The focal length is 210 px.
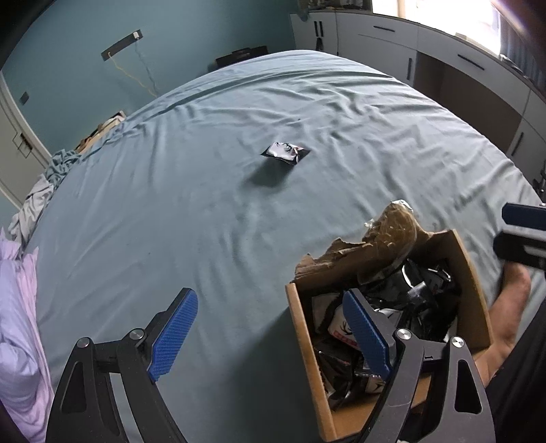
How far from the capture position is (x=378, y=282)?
167mm

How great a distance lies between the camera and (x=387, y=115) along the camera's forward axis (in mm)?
350

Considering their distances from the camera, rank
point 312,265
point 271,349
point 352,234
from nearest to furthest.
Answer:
point 312,265
point 271,349
point 352,234

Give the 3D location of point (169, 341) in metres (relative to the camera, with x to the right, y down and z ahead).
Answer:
(-0.045, 0.048, 0.076)

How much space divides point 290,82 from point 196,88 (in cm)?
37.4

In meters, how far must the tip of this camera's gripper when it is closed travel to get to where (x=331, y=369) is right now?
0.093

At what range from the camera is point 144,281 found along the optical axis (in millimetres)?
253

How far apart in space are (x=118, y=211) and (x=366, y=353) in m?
0.445

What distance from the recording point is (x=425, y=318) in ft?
0.498

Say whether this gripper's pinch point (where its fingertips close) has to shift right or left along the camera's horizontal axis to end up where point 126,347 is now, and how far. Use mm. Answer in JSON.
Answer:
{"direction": "left", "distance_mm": 57}

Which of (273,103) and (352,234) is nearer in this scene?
(352,234)

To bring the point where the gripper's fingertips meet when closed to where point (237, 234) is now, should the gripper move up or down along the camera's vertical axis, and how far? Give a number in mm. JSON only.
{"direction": "up", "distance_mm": 31}

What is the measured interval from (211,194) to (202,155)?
11.3 cm

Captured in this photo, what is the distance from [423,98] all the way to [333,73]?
28.4cm

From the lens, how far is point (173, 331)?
81 mm

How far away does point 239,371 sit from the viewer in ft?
0.602

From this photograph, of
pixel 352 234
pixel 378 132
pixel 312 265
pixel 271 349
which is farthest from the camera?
pixel 378 132

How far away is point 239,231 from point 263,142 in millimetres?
184

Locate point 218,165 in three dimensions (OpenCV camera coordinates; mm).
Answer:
(-89, -114, 343)

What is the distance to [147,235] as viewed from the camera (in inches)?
11.54

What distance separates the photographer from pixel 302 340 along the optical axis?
0.427 feet

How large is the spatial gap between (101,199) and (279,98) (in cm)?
50.0

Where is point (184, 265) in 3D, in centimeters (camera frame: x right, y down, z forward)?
(-11.3, 4.4, 25.6)

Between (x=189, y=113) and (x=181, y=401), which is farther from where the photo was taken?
(x=189, y=113)

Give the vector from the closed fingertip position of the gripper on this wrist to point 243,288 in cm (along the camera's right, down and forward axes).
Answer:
(-3.1, 2.8, 10.0)

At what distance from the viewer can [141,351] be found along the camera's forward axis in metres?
0.062
